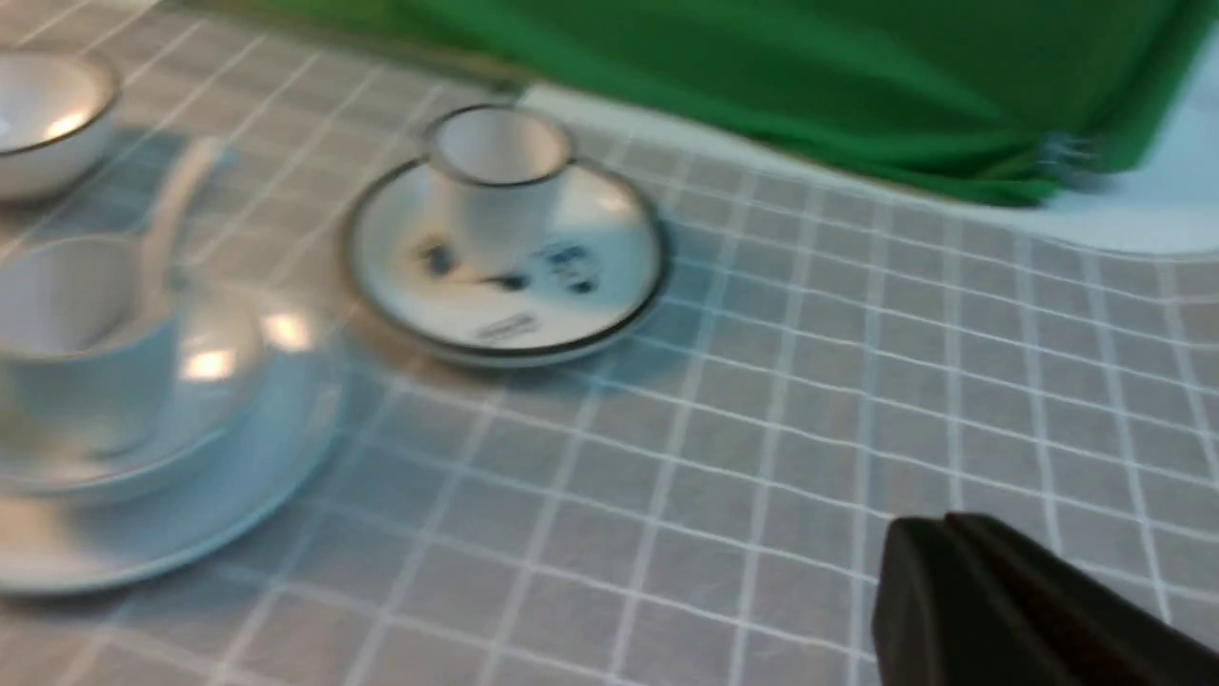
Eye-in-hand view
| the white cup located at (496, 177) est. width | 69 mm |
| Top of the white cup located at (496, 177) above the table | 82 mm |
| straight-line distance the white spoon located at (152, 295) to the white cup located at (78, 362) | 43 mm |
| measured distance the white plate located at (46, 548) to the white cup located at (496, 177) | 273 mm |
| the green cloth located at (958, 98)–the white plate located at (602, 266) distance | 290 mm |
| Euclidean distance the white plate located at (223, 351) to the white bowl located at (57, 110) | 221 mm |
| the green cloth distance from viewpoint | 608 mm |
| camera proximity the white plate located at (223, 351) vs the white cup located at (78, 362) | the white cup |
